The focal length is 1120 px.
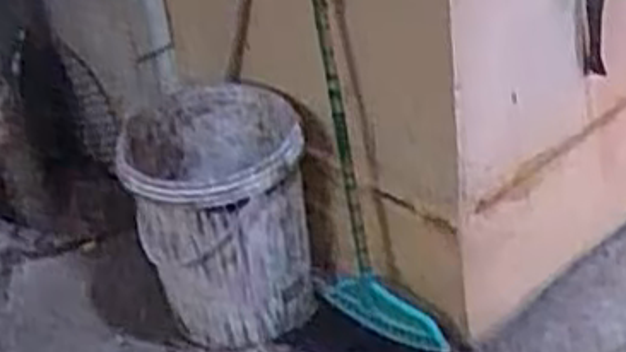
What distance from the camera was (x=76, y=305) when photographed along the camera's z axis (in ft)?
6.32

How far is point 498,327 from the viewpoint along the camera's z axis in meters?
1.82

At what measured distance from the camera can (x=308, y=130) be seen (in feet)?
5.57

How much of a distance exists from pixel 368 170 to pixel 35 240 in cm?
68.0

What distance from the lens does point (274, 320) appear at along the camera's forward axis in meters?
1.75

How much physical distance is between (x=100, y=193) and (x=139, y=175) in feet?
0.68

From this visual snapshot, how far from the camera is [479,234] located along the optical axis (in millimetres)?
1681

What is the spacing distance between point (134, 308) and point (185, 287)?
0.491ft

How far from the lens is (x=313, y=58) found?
5.222 ft

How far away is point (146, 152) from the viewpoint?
1.87 metres

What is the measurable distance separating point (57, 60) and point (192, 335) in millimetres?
562

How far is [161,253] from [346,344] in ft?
1.05

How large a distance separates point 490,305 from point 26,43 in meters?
0.94

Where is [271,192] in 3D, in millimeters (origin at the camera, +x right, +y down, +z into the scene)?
(-61, 24, 1650)

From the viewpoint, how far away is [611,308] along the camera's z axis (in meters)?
1.83

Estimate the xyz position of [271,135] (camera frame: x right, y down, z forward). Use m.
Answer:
(-0.064, -0.062, 1.729)

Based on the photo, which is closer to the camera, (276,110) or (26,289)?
(276,110)

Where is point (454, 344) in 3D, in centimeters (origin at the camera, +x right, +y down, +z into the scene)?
(21.9, 26.2, 173.0)

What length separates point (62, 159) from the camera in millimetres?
1967

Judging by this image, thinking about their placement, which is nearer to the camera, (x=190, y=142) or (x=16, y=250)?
(x=190, y=142)
